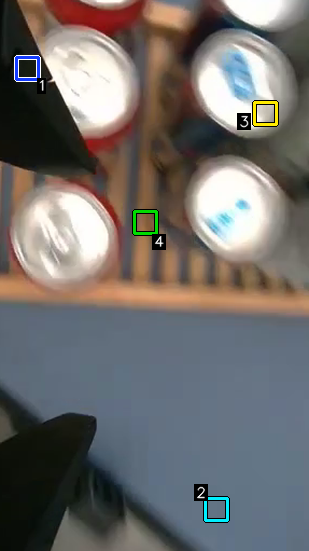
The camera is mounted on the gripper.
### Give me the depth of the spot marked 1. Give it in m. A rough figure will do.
Roughly 0.06 meters from the viewpoint.

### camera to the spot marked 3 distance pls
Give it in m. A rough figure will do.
It's about 0.16 meters away.

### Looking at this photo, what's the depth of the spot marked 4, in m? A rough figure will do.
Looks like 0.30 meters.

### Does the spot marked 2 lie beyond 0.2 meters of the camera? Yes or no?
Yes

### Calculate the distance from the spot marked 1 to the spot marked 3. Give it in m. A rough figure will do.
That's roughly 0.13 meters.

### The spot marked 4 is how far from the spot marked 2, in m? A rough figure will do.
Somewhere around 0.30 meters.

